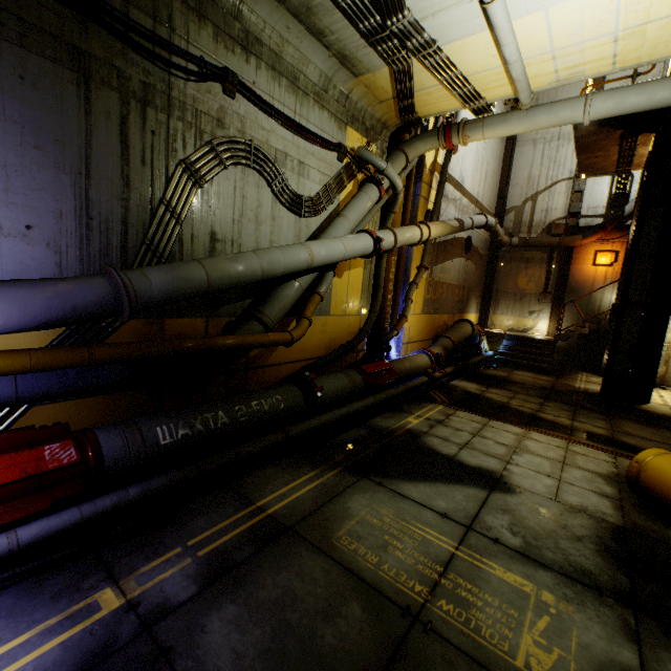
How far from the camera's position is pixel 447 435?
6.63 m

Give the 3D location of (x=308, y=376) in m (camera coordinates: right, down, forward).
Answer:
(-0.50, 0.77, 6.22)

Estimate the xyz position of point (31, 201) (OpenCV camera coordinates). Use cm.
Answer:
(-348, -153, 385)

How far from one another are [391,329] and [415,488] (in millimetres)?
5784

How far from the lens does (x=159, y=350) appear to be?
4.18 m

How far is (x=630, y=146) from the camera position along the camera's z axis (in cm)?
1092

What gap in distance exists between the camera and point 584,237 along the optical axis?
1573 cm

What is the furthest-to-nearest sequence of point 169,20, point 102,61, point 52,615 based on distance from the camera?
point 169,20, point 102,61, point 52,615

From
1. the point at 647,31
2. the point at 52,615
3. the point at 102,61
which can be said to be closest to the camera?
the point at 52,615

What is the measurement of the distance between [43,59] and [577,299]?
18.2 m

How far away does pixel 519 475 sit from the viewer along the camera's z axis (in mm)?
5348

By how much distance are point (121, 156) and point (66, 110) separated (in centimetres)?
66

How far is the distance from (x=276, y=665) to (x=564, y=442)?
6.74 metres

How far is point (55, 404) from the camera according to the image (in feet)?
14.2

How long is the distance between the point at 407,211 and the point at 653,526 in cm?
943

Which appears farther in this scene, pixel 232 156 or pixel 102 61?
pixel 232 156

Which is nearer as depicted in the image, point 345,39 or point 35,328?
point 35,328

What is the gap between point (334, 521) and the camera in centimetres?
390

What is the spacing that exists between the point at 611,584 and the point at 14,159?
7.71m

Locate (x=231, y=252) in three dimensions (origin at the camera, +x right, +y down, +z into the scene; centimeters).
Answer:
(-186, -149, 598)

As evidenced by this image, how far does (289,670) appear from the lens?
236cm

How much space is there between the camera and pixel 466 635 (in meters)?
2.72

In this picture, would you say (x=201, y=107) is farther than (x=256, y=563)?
Yes
